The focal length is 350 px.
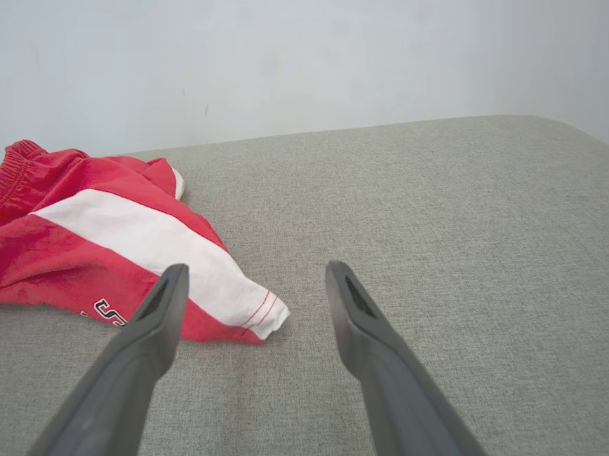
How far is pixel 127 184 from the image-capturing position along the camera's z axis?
0.248 m

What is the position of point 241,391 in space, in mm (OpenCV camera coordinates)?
(-34, 87, 171)

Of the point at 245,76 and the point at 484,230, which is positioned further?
the point at 245,76

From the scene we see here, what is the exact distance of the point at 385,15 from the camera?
57.8cm

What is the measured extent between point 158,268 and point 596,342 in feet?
0.799

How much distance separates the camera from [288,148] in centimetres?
41.5

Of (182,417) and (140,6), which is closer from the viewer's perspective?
(182,417)

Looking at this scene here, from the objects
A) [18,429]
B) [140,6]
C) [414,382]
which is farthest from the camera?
[140,6]

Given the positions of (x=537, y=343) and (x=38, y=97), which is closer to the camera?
(x=537, y=343)

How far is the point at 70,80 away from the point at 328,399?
692 mm

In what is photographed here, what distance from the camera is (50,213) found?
0.675 feet

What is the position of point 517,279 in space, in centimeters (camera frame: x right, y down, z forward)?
(13.3, 3.2, 22.3)

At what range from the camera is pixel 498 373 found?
0.176m

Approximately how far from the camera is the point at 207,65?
1.945 ft

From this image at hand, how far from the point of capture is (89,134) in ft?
2.079

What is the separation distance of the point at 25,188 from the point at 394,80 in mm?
573

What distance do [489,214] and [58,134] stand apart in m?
0.730

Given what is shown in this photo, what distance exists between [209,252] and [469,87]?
2.015 feet

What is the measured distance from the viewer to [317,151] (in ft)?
1.291

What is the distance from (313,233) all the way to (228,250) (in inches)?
2.59

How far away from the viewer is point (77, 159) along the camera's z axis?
0.274 metres

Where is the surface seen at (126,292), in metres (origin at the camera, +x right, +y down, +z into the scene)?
(-0.105, 0.038, 0.189)

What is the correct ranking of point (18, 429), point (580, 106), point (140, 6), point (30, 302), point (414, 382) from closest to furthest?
point (414, 382), point (18, 429), point (30, 302), point (140, 6), point (580, 106)
